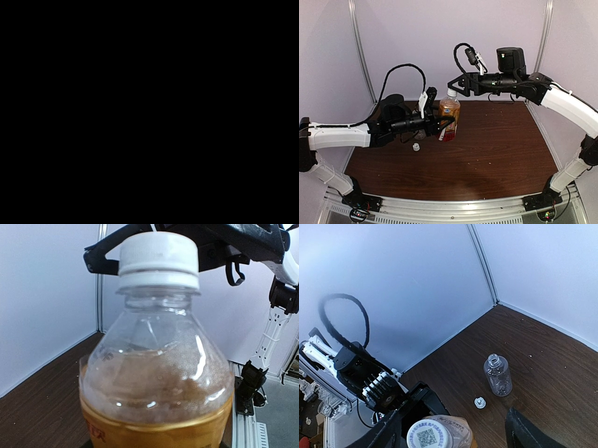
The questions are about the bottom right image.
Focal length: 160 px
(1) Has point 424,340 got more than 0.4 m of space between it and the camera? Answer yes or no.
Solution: yes
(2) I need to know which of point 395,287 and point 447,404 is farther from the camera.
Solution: point 395,287
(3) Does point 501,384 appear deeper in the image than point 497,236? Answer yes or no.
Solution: no
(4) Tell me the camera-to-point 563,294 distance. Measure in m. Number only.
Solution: 0.461
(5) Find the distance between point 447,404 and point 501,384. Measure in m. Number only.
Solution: 0.213
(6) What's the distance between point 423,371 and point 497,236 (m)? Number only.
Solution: 0.676
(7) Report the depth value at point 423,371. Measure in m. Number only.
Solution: 0.693
